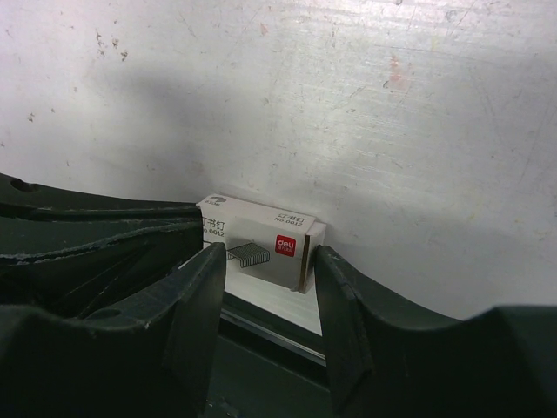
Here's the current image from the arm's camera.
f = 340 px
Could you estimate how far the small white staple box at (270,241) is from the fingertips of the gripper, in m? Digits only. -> 0.007
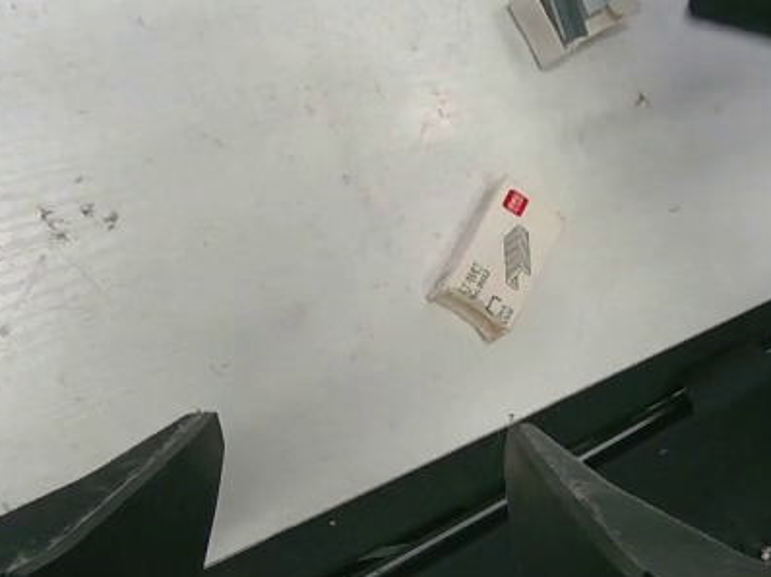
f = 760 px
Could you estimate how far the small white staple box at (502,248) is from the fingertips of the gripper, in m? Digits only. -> 0.146
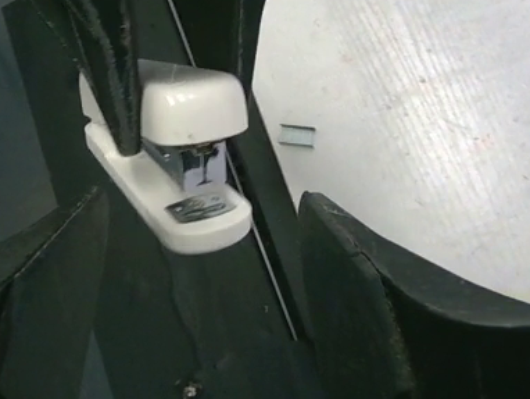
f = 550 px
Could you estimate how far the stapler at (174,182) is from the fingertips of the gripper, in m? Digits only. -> 0.027
